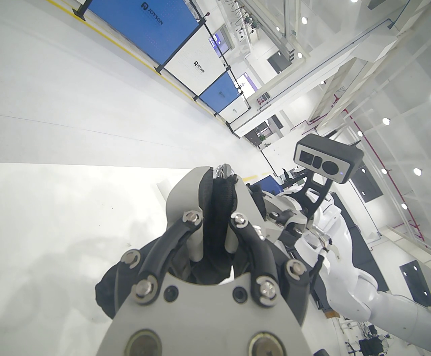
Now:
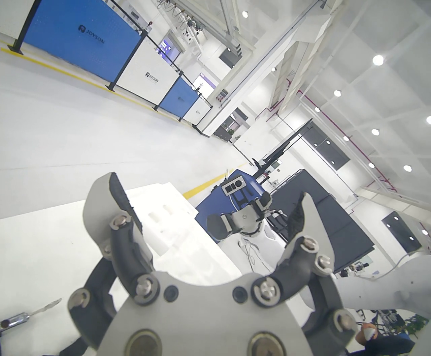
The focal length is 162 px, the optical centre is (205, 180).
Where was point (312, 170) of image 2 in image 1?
[341, 196]
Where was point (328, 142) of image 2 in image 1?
[363, 170]
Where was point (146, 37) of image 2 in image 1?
[203, 25]
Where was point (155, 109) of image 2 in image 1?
[195, 99]
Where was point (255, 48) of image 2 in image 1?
[310, 56]
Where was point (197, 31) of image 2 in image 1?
[252, 29]
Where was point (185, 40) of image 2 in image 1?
[236, 37]
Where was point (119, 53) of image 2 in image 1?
[173, 37]
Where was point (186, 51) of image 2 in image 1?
[235, 48]
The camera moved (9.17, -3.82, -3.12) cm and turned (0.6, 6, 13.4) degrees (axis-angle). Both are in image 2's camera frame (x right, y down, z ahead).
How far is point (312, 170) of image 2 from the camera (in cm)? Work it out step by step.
In image 1: (341, 196)
Lens distortion: too large to triangulate
Depth ≈ 601.4 cm
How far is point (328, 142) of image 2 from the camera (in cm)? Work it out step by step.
In image 1: (363, 170)
Lens distortion: too large to triangulate
Depth ≈ 579.5 cm
